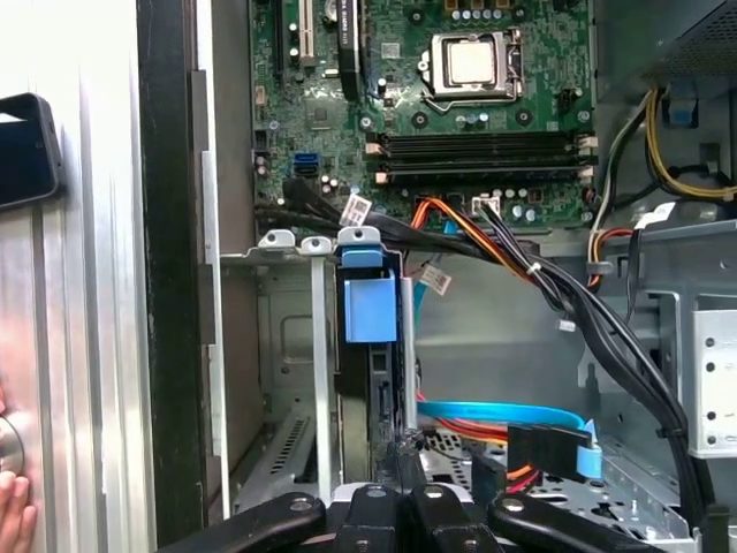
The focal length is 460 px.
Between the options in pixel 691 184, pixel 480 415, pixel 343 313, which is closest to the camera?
pixel 343 313

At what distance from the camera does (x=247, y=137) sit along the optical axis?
31.5 cm

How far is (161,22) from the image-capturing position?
0.562 feet

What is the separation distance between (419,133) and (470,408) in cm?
19.9

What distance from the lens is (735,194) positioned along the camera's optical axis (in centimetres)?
28.2

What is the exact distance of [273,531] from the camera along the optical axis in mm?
97

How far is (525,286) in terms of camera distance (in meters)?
0.35

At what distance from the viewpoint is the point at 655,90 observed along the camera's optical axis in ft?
1.03

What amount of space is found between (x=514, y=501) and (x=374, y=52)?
31.1cm

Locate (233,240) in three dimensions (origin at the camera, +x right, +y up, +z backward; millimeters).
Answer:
(-81, 25, -271)

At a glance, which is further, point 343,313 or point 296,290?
point 296,290

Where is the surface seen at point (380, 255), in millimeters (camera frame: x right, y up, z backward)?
(5, 11, -184)

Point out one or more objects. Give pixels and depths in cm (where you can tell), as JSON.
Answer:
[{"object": "disk", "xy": [371, 310], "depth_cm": 18.9}, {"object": "drive cage", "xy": [319, 369], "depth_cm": 19.2}, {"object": "blue cable", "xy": [496, 415]}]

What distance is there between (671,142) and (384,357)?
0.967ft

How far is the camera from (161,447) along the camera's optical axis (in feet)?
0.57

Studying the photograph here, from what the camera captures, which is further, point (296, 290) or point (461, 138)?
point (296, 290)

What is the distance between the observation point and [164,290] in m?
0.17

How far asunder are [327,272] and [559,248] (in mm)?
211
